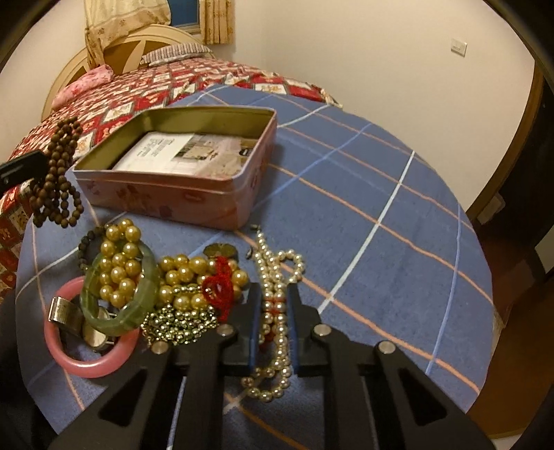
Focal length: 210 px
please estimate depth for the tin at [173, 194] Roughly 14.2 centimetres.
Give the depth of the spot at pixel [311, 246] relative to the camera. Roughly 15.9 centimetres.
What is the depth value of the round blue-checked table at [381, 208]? Roughly 19.0 centimetres.
Which of the spot at pixel [289, 272] and the spot at pixel [323, 62] is at the front, depth-wise? The spot at pixel [289, 272].
Give me the range from the camera to the spot at pixel [342, 89]. Roughly 124.8 centimetres.
please estimate depth for the spot at pixel [164, 112] Roughly 23.3 centimetres.
